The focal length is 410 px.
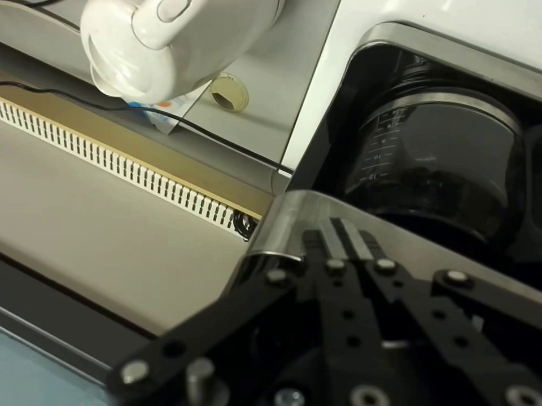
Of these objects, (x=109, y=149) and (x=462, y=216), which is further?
(x=109, y=149)

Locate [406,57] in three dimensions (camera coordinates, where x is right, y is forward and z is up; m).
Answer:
(0.111, 0.345, 0.120)

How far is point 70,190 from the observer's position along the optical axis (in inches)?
26.78

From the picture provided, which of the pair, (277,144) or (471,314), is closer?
(471,314)

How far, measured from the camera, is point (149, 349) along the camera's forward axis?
0.301ft

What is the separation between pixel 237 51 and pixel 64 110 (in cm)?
40.6

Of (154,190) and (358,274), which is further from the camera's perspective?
(154,190)

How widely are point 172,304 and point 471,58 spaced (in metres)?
0.466

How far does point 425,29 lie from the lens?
36.7 centimetres

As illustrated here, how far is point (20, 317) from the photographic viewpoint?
20.42 inches

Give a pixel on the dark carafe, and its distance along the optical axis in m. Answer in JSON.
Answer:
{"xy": [438, 158], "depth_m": 0.286}

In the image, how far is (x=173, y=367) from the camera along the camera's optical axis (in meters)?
0.087

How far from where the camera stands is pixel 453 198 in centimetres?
26.8

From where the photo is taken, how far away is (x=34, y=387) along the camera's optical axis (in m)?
0.577

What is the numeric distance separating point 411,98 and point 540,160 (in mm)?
103

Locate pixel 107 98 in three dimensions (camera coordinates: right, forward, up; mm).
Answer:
(-320, 802, 204)

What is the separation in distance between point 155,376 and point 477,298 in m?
0.087

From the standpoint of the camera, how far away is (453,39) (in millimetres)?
363
